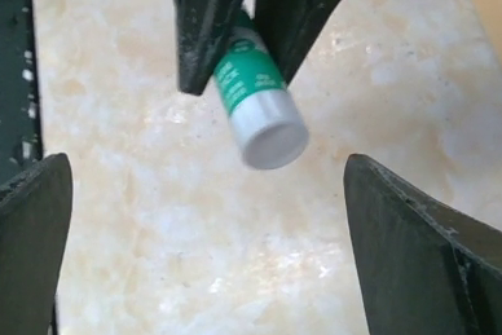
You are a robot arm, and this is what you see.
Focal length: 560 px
gripper opening for the small white cap at column 267, row 120 ... 1.9 centimeters
the small white cap at column 267, row 120 camera depth ... 14.6 centimeters
